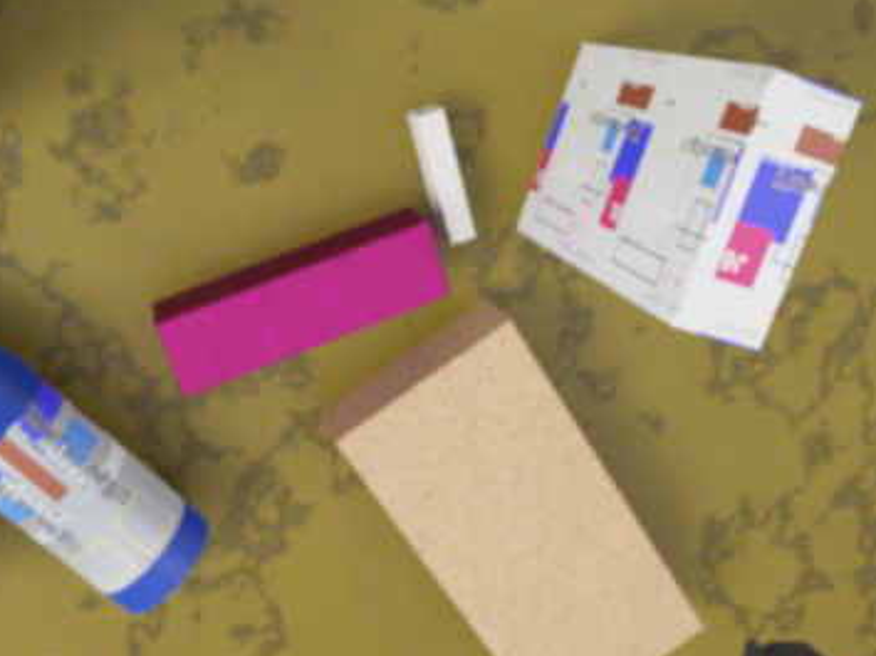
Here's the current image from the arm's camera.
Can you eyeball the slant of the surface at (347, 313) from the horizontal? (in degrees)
0 degrees
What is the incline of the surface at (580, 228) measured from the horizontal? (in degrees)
90 degrees
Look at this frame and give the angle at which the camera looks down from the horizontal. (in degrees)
66 degrees
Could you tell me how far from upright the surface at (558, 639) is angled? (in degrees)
90 degrees
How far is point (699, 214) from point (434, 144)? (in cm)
13.0 cm
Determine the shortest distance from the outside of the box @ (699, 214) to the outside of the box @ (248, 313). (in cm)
4.3 cm
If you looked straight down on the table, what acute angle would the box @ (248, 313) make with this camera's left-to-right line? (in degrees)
17 degrees
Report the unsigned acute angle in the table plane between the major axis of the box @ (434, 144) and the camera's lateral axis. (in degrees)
75 degrees
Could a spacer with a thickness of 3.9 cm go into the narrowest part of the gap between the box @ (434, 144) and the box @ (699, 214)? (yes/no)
no
